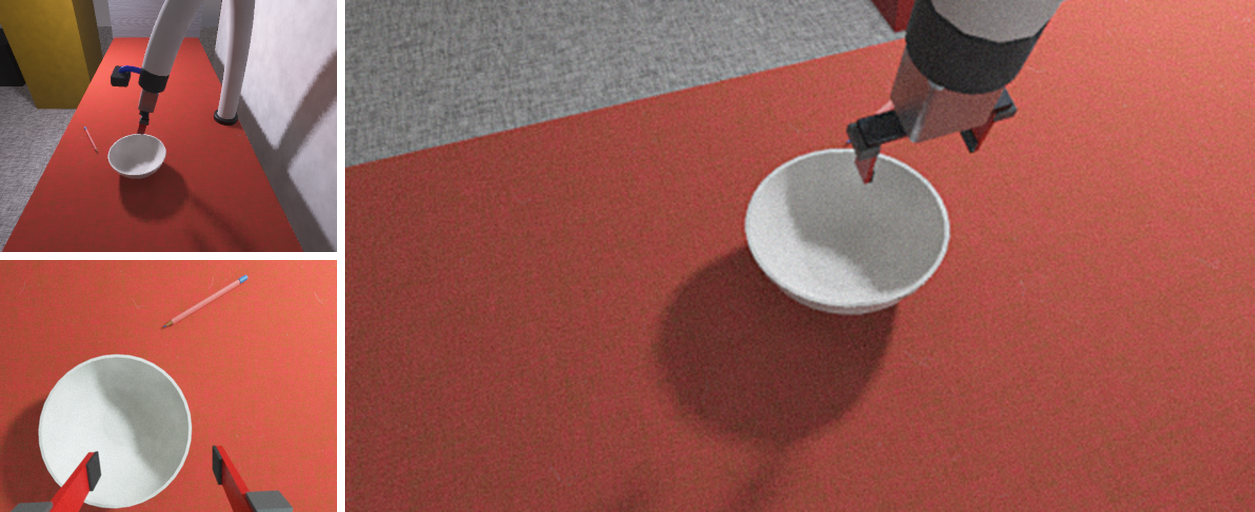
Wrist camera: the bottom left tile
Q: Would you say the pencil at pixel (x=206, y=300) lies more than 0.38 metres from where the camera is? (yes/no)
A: no
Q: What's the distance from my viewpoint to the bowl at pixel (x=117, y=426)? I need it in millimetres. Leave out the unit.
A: 236
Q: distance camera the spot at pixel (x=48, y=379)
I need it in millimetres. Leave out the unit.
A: 242
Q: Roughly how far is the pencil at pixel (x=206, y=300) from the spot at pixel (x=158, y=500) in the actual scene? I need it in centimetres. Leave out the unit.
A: 28.3
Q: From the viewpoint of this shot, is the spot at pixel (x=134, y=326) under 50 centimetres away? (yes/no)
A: yes
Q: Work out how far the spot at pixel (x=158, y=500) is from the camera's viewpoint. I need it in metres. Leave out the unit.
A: 0.234
